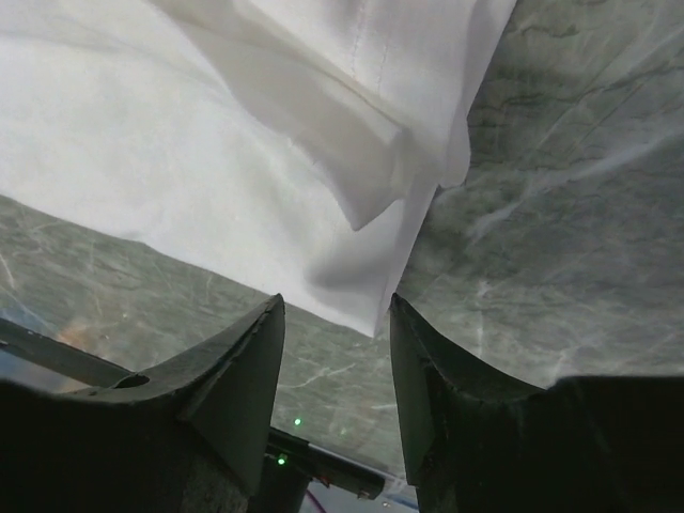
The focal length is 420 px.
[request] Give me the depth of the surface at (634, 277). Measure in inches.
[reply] Approximately 5.1 inches.
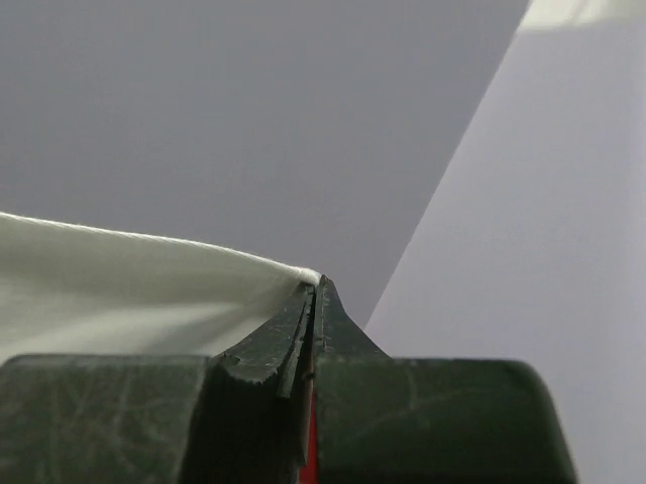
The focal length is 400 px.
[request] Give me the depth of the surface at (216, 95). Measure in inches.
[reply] Approximately 25.5 inches.
